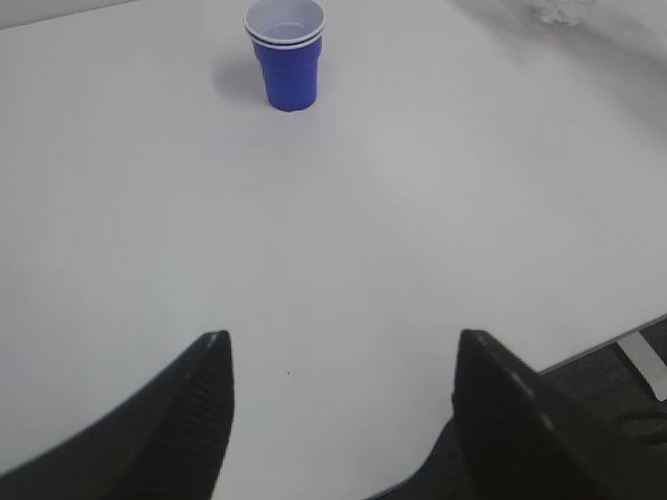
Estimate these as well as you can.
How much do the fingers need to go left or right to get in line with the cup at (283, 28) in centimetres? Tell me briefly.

Probably 5.1cm left.

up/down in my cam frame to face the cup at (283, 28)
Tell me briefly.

Looks like up.

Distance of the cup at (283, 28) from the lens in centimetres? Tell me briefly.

Around 47.9cm.

